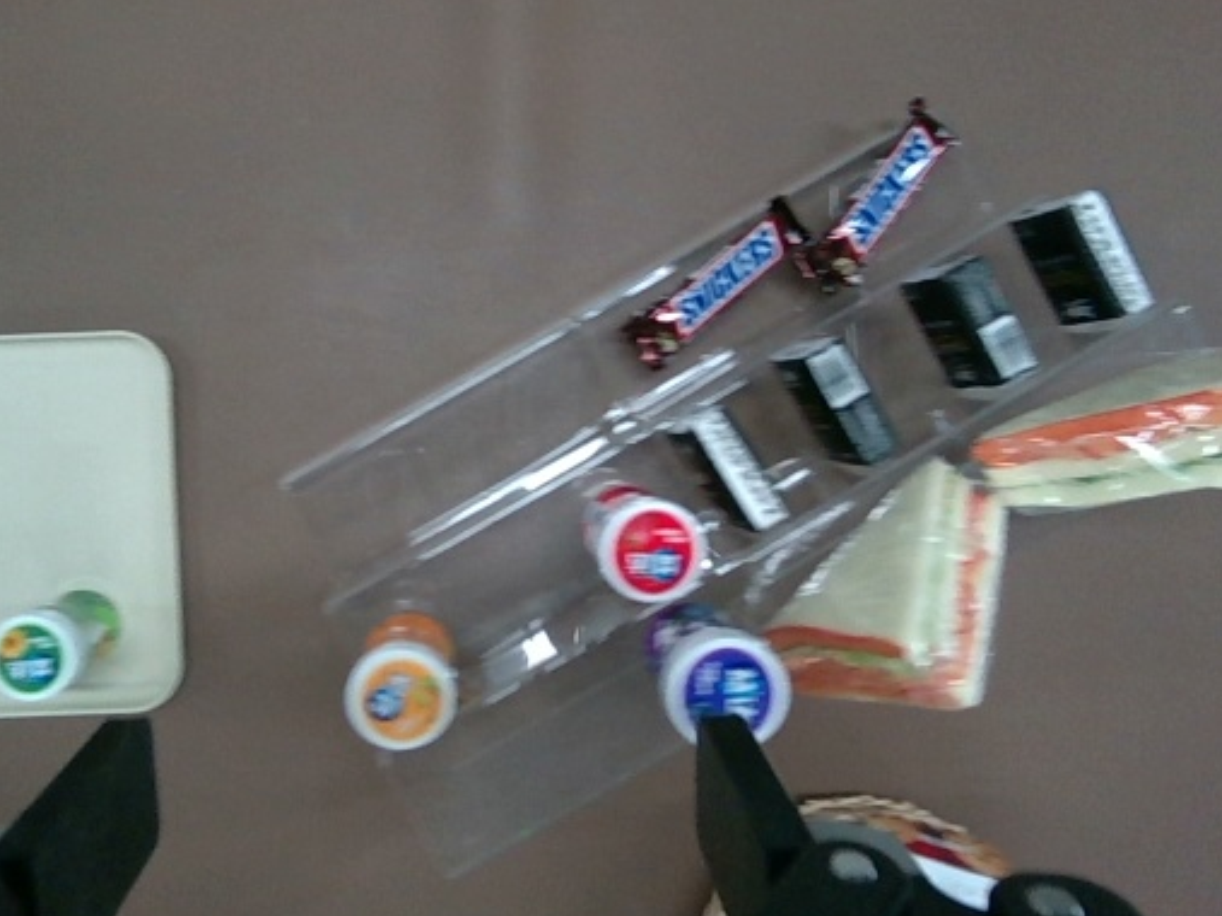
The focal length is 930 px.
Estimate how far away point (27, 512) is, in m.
0.65
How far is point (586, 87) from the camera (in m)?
0.66
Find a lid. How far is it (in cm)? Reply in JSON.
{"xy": [398, 695], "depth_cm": 48.7}
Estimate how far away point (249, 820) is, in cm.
65.6
